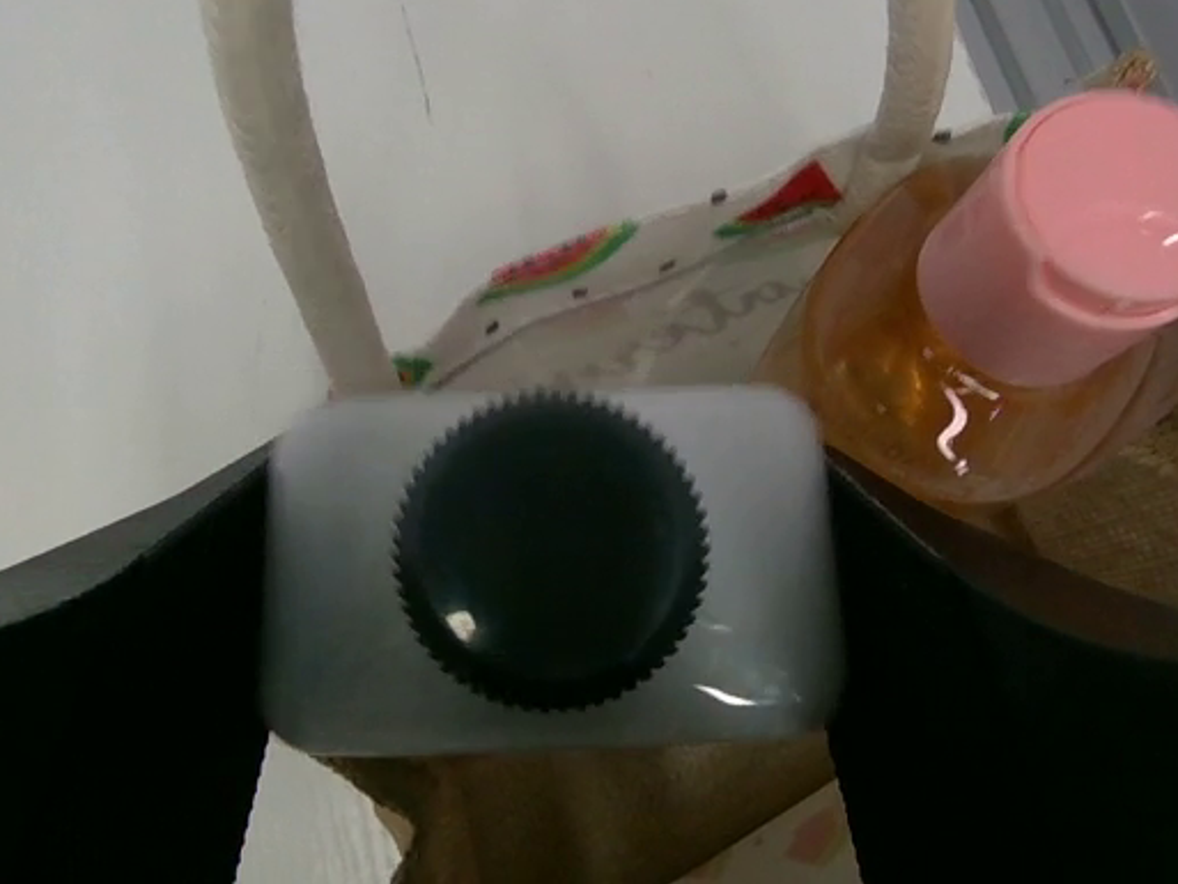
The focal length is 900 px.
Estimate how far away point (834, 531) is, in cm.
12.0
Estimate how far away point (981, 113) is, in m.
0.35
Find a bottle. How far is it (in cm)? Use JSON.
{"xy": [979, 324], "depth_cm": 11.4}
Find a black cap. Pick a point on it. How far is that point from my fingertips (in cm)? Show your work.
Where the fingertips would meet: at (552, 443), depth ≈ 14.9 cm
Black cap: at (552, 531), depth ≈ 10.0 cm
Forward = object depth - fingertip depth = 10.0 - 14.9 = -4.9 cm
Right of the fingertips ≈ 0.0 cm
Down from the fingertips ≈ 0.4 cm
Straight-line distance = sqrt(forward^2 + right^2 + down^2) = sqrt((-4.9)^2 + 0.0^2 + 0.4^2) = 4.9 cm
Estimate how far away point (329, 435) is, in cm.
11.4
